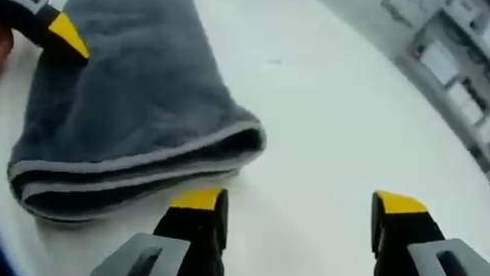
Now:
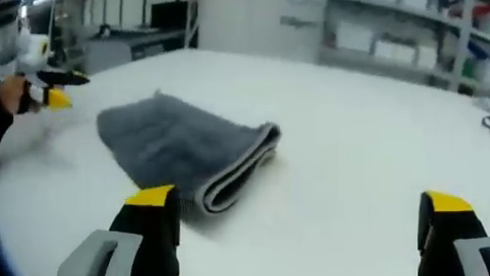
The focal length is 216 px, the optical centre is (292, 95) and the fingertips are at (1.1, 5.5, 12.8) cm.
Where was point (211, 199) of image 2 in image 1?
[33, 190]
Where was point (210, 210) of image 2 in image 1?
[25, 207]
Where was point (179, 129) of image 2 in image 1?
[141, 33]
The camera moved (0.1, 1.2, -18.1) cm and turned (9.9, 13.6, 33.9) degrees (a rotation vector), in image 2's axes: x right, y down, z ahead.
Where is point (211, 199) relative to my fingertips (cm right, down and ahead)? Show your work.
Match in image 1: (33, 190)
Lens distortion: too large to triangulate
Depth ≈ 18.0 cm
Right of the camera ≈ -7.8 cm
Down from the camera ≈ 9.9 cm
From the fingertips = (right, down, depth) - fingertips = (-7.8, 9.9, 18.0) - (1.1, 5.5, 12.8) = (-8.9, 4.4, 5.2) cm
Between the fingers? no
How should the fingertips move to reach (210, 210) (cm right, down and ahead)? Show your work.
Match in image 1: (25, 207)
Lens distortion: too large to triangulate
Depth ≈ 17.8 cm
Right of the camera ≈ -8.0 cm
Down from the camera ≈ 11.2 cm
From the fingertips = (right, down, depth) - fingertips = (-8.0, 11.2, 17.8) - (1.1, 5.5, 12.8) = (-9.1, 5.7, 5.0) cm
Between the fingers? no
